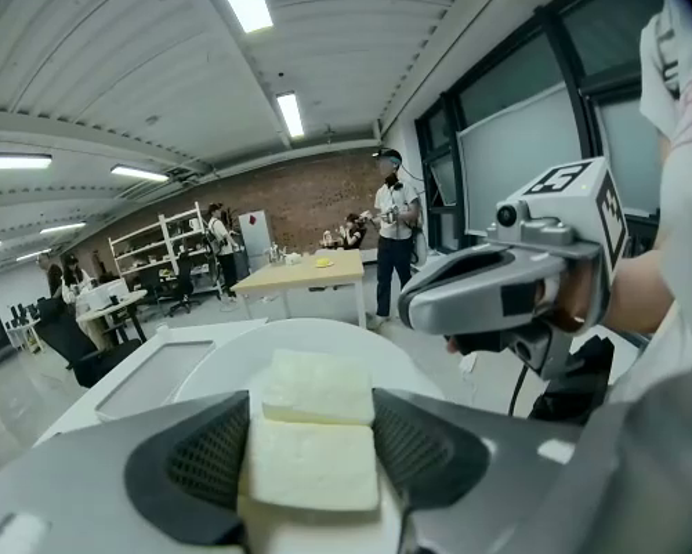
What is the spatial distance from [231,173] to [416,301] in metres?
4.61

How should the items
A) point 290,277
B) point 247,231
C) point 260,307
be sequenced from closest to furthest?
point 290,277 → point 260,307 → point 247,231

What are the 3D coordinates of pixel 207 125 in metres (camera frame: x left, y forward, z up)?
(1.837, 2.197, 2.209)

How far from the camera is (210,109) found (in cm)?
190.4

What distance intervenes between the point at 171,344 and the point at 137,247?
4927 millimetres

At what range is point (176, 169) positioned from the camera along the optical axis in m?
3.00

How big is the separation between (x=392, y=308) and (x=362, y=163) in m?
3.21

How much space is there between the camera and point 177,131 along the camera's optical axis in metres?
2.02

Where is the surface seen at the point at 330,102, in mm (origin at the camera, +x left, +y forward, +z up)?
(135, 2606, 2567)

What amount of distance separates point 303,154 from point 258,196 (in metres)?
1.25

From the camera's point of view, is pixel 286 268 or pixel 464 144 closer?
pixel 286 268

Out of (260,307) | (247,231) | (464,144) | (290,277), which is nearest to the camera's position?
(290,277)

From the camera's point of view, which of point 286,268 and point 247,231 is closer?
point 286,268

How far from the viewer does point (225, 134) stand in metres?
2.66

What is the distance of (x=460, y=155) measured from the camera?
2276 millimetres

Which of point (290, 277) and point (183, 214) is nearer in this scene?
point (290, 277)

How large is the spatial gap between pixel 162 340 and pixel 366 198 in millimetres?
4283

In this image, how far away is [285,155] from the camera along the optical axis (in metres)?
3.57

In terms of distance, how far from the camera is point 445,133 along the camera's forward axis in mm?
2622

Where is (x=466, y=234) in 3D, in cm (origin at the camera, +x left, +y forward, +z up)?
(-154.6, 254.7, 55.7)

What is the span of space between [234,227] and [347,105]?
10.173ft

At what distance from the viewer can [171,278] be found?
317.3cm

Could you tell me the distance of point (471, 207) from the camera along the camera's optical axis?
2.39 meters
